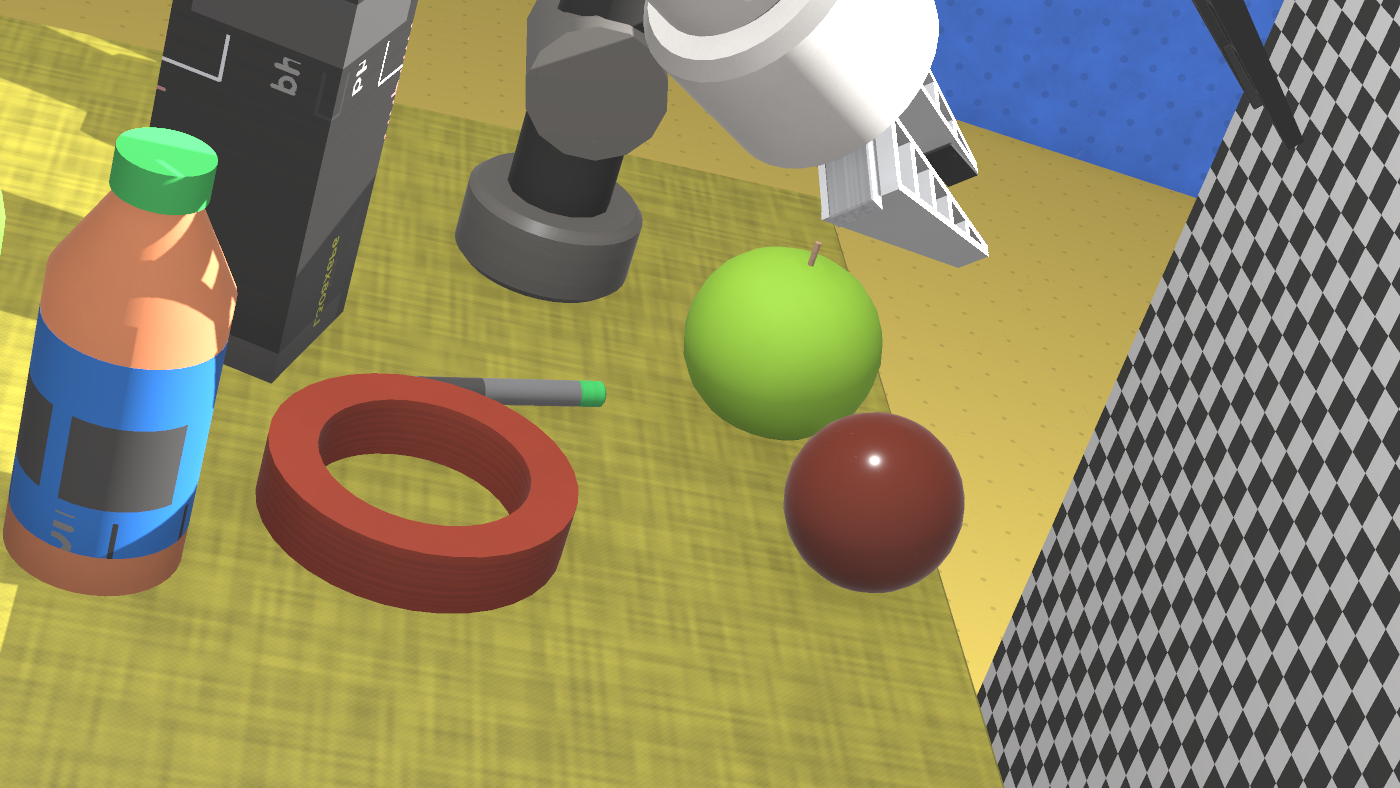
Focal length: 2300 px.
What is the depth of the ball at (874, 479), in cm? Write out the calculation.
Real span ≈ 6.5 cm
Edge pixels: (874, 412), (874, 592)
Apparent span = 592 - 412 = 180 px
Depth = focal length · real span / apparent span = 2300 · 6.5 / 180 = 83.1 cm
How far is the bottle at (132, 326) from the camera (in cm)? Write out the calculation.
Real span ≈ 15.2 cm
Edge pixels: (79, 593), (171, 130)
Apparent span = √((171 - 79)² + (593 - 130)²) = 472 px
Depth = focal length · real span / apparent span = 2300 · 15.2 / 472 = 74.1 cm
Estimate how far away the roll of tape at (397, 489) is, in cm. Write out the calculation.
Real span ≈ 10.7 cm
Edge pixels: (262, 458), (569, 529)
Apparent span = √((569 - 262)² + (529 - 458)²) = 315 px
Depth = focal length · real span / apparent span = 2300 · 10.7 / 315 = 78.1 cm
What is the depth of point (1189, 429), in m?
1.14
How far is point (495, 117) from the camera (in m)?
2.80
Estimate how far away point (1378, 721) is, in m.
0.92
